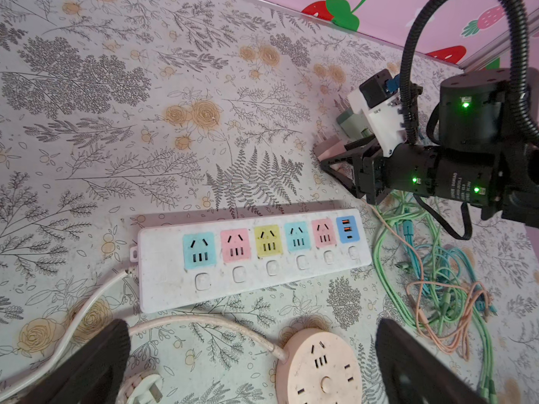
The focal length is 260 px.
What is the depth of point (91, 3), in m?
0.354
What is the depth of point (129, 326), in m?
0.240
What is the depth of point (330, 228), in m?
0.353
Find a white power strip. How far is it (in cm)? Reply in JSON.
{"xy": [200, 261], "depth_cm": 27.8}
